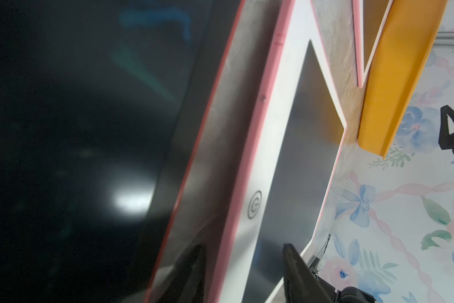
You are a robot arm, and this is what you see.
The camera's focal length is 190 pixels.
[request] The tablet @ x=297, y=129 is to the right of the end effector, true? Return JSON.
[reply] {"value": true}
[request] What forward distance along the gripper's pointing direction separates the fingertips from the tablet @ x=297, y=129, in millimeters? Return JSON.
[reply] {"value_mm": 41}
